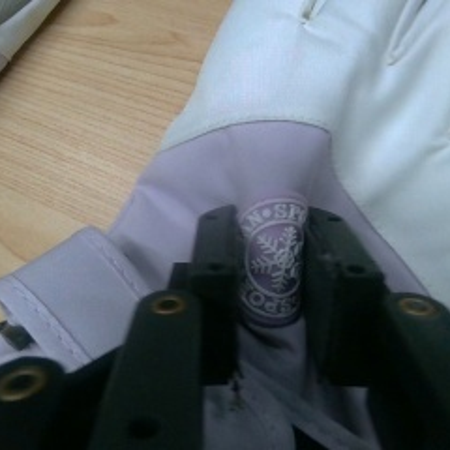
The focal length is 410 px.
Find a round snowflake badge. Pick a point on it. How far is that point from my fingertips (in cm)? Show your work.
Where the fingertips would meet: pixel (260, 248), depth ≈ 11.2 cm
Round snowflake badge: pixel (276, 259), depth ≈ 9.2 cm
Ahead = object depth − fingertip depth = 9.2 − 11.2 = -2.0 cm
Right of the fingertips ≈ 0.2 cm
Down from the fingertips ≈ 0.1 cm
Distance = √(ahead² + right² + down²) = √((-2.0)² + 0.2² + 0.1²) = 2.0 cm
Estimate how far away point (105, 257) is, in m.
0.092
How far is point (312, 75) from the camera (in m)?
0.110
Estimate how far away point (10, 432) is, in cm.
4.8
